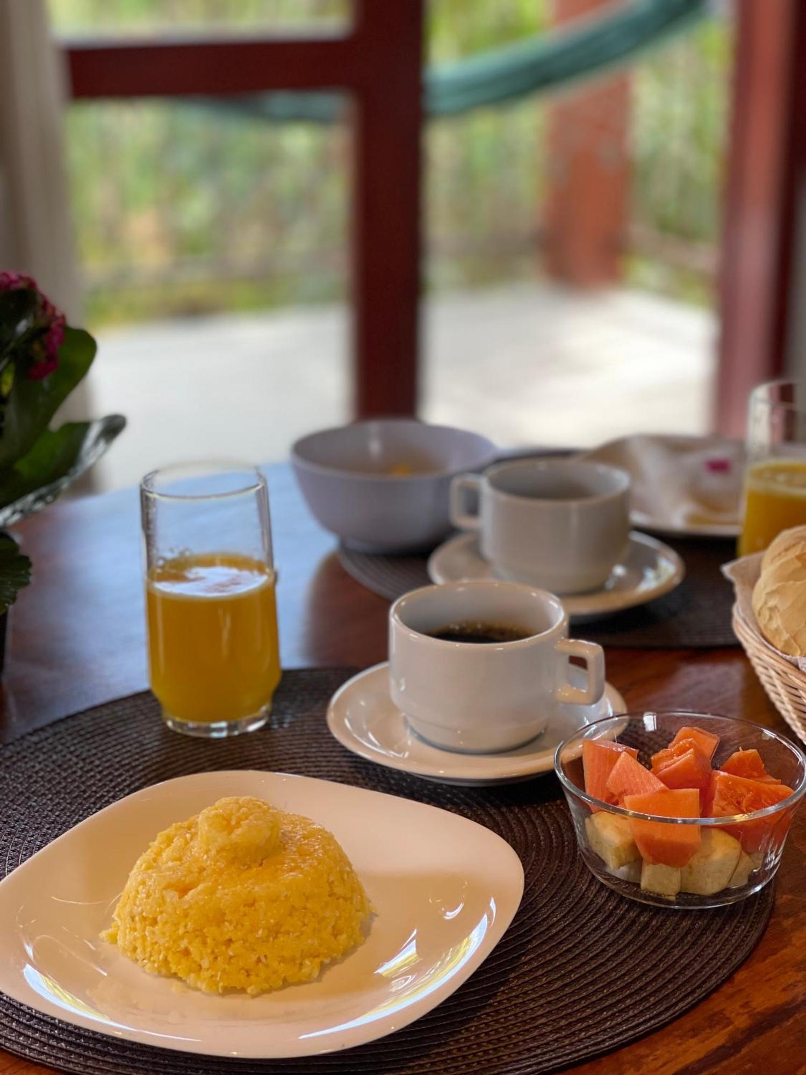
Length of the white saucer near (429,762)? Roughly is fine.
15 cm

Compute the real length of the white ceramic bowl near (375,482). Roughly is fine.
12 cm

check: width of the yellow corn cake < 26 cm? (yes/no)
yes

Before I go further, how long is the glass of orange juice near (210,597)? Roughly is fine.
14 cm

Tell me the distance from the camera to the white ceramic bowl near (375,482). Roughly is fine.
123 cm

